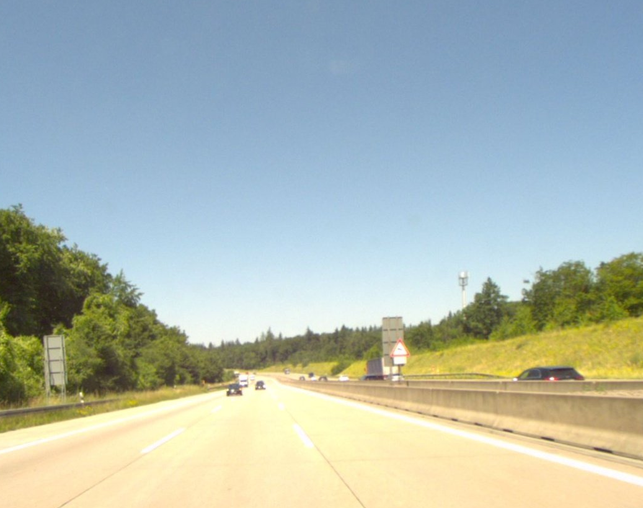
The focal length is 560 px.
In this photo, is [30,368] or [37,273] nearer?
[30,368]

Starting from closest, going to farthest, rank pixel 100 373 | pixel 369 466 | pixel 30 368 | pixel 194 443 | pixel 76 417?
pixel 369 466, pixel 194 443, pixel 76 417, pixel 30 368, pixel 100 373

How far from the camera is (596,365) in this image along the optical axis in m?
51.8

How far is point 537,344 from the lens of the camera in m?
72.0

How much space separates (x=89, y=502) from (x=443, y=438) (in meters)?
9.39

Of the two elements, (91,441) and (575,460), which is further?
(91,441)

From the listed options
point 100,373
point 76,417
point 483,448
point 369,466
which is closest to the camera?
point 369,466

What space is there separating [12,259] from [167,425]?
194 ft

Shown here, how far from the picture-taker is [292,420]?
21265 mm

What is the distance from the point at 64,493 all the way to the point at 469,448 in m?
8.19

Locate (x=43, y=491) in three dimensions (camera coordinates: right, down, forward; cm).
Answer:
(-444, 369, 797)

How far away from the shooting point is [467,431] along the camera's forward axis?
50.4 feet

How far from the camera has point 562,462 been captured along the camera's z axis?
9.98m

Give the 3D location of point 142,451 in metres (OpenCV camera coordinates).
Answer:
(-4.47, 4.82, 12.96)

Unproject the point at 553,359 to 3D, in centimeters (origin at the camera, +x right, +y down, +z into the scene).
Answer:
(2426, 1153, 6184)

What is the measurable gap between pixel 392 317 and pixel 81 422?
18.4 metres

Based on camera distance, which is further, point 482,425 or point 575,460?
point 482,425

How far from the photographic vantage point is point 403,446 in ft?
41.2

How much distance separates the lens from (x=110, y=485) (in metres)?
8.36

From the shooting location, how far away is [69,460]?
37.9 feet

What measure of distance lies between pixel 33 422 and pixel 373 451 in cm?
1664

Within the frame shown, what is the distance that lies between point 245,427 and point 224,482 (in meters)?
10.2

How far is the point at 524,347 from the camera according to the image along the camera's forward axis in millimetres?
74658
